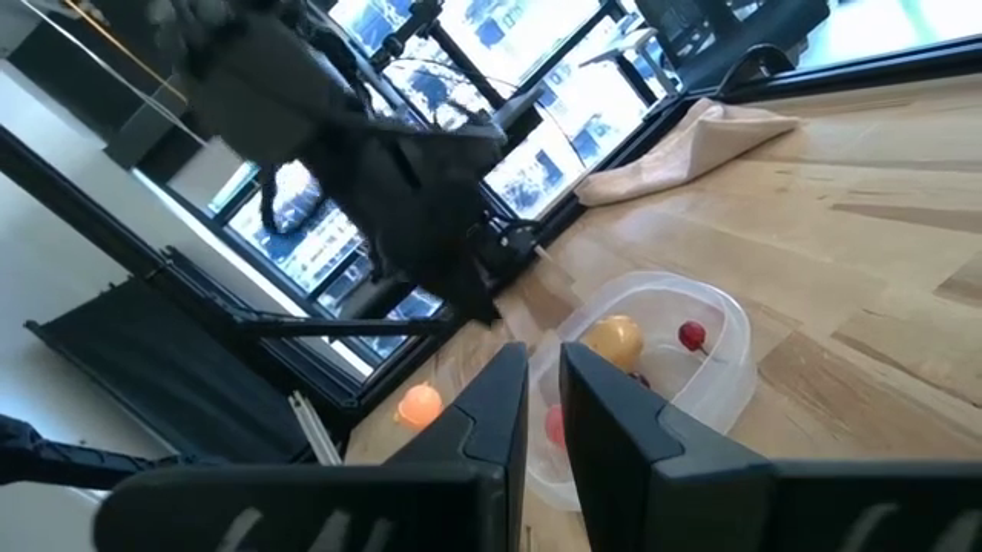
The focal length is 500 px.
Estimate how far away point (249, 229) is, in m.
3.210
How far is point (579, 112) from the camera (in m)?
3.453
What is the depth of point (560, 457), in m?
0.387
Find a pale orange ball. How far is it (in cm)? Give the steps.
Position in the image: (616, 338)
Endpoints: (595, 323), (641, 354)
Span in pixels = sqrt((641 - 595)^2 + (354 - 323)^2) = 55 px
Physical span ≈ 4.2 cm
Depth = focal length * physical span / span in pixels = 500 * 4.2 / 55 = 38.2 cm
